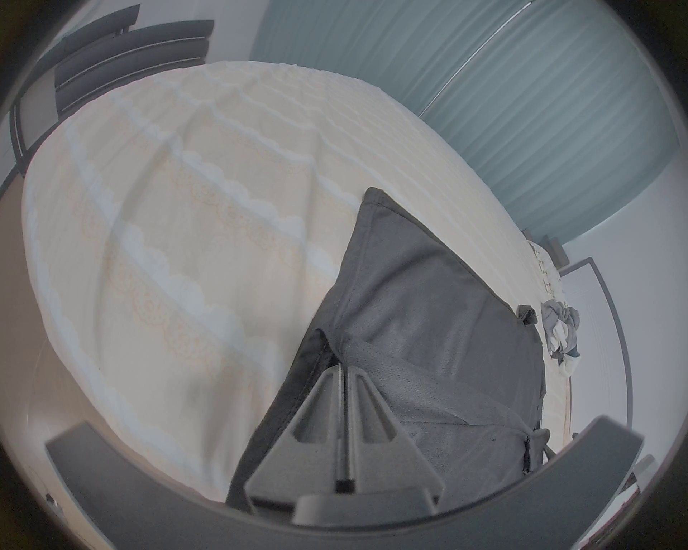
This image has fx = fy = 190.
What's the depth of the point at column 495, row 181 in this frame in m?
1.116

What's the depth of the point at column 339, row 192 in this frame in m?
0.179

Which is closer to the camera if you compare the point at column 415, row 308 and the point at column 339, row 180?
point at column 415, row 308

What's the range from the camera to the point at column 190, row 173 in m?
0.109

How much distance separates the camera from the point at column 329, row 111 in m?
0.273

